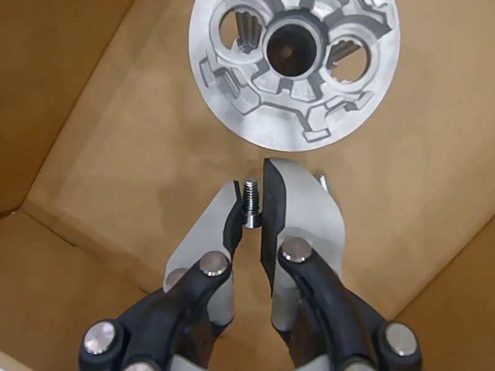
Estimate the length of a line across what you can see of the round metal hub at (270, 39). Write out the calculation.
Actual size ≈ 5.8 cm
Edge pixels: (189, 39), (399, 39)
Size in pixels = 399 − 189 = 210 px
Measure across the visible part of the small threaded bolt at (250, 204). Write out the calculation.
Actual size ≈ 2.1 cm
Edge pixels: (249, 177), (252, 229)
Size in pixels = √((252 − 249)² + (229 − 177)²) = 52 px
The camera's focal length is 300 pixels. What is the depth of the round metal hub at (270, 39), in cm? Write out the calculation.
Depth = focal length × actual size ÷ size in pixels = 300 × 5.8 ÷ 210 = 8.3 cm
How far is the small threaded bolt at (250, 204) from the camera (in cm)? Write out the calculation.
Depth = focal length × actual size ÷ size in pixels = 300 × 2.1 ÷ 52 = 12.1 cm
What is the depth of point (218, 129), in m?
0.15
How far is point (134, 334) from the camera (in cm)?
6.8
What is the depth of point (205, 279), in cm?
8.2
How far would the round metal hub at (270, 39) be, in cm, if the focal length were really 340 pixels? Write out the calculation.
Depth = focal length × actual size ÷ size in pixels = 340 × 5.8 ÷ 210 = 9.4 cm
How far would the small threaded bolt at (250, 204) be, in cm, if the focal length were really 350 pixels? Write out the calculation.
Depth = focal length × actual size ÷ size in pixels = 350 × 2.1 ÷ 52 = 14.1 cm
